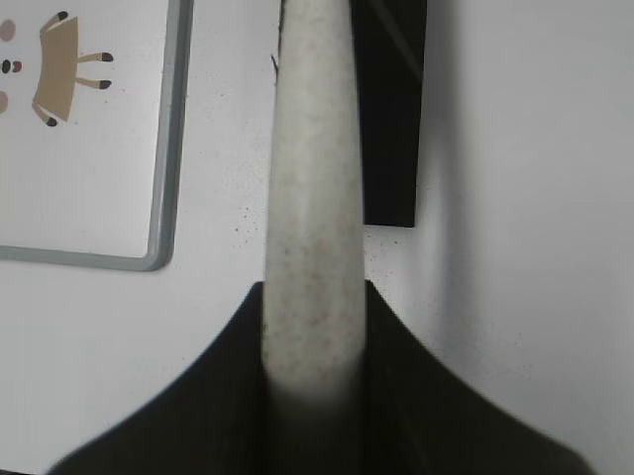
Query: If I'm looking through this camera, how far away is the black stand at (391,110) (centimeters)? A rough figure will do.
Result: Depth: 26 cm.
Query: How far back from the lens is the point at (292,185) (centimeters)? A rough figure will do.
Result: That's 9 cm.
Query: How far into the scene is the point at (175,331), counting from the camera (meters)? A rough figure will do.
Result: The camera is 0.28 m from the point at (175,331).
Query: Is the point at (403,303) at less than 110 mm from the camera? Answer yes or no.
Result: No
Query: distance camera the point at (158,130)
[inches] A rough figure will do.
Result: I'd estimate 11 in.
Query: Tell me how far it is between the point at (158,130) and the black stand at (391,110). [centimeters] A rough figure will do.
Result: Looks like 13 cm.
